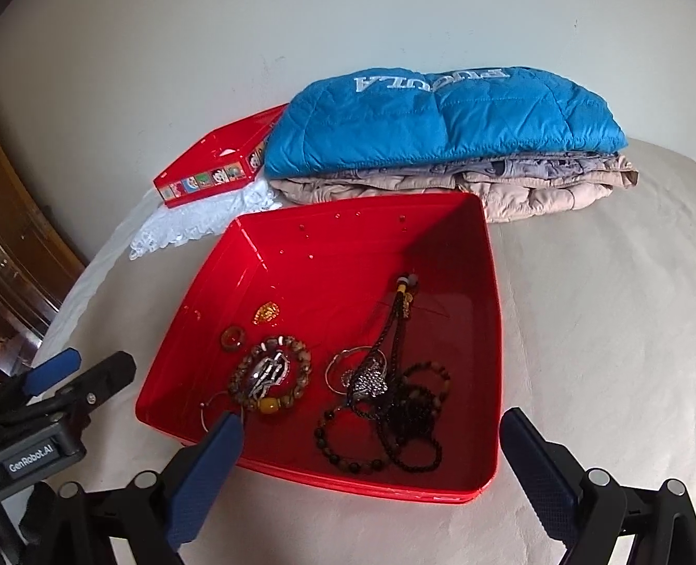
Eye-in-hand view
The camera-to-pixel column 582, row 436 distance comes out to 6.1in.
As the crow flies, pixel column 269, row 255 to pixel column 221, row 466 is 11.6in.
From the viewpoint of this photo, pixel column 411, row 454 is 7.3in away.
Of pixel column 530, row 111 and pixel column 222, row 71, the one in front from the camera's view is pixel column 530, row 111.
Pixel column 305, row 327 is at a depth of 11.2in.
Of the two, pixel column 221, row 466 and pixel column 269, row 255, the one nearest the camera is pixel column 221, row 466.
